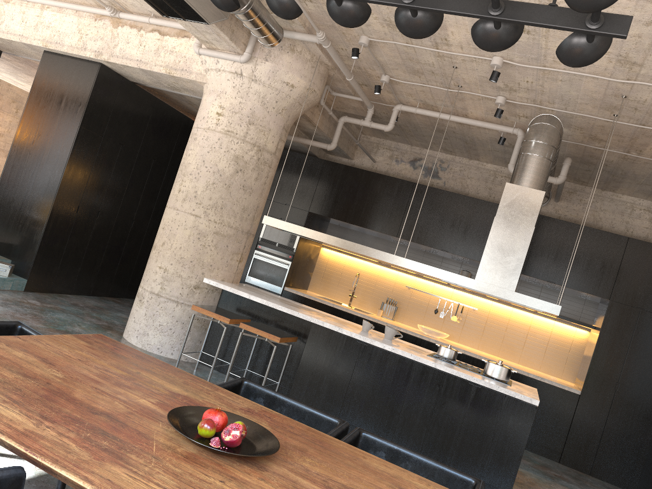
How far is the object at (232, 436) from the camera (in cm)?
207.4
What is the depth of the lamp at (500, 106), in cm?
608.1
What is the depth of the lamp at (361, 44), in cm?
569.2
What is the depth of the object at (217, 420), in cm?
211.6
